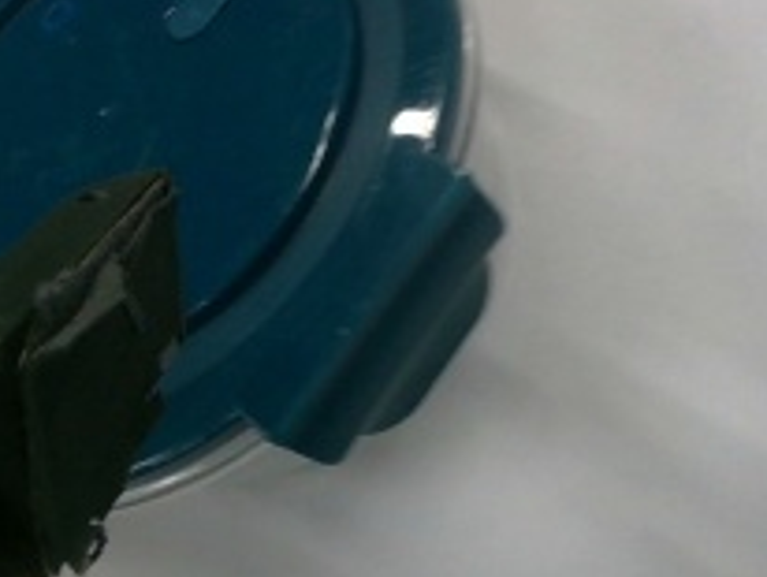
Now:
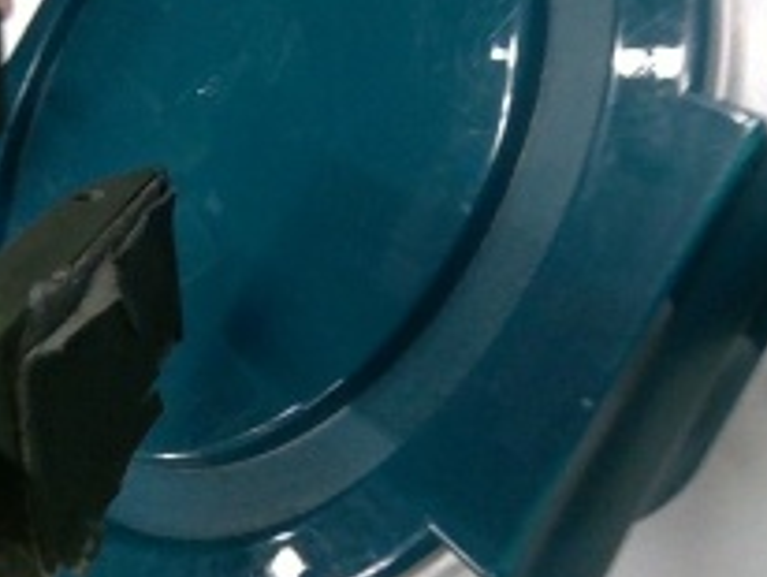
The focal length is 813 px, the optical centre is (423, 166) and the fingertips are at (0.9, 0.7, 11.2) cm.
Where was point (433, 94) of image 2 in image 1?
[274, 136]
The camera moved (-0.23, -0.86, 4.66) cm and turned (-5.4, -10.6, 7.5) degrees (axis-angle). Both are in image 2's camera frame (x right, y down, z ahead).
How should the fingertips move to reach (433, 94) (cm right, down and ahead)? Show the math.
Match in image 1: (274, 136)
Lens distortion: small
Corrected for the turn = (274, 136) rotated by (5.4, 10.6, -7.5) degrees = (418, 70)
Disparity in y = 70 - 94 = -24 px
Pixels from centre = 70 - 166 = -96 px
Depth = (focal length * move down - pixels from centre * move ahead) / disparity = (813 * (-0.86) - (-96) * 4.66) / (-24) = (-699.18 - (-447.36)) / (-24) = -251.82 / (-24) = 10.5 cm
Right of the camera = (x - centre x) * depth / focal length = (433 - 423) * 10.5 / 813 = 0.1 cm
Down from the camera = (y - centre y) * depth / focal length = (94 - 166) * 10.5 / 813 = -0.9 cm
From the fingertips = (right, down, depth) - fingertips = (0.1, -0.9, 10.5) - (0.9, 0.7, 11.2) = (-0.8, -1.6, -0.7) cm
Would the fingertips close on that exact spot? maybe
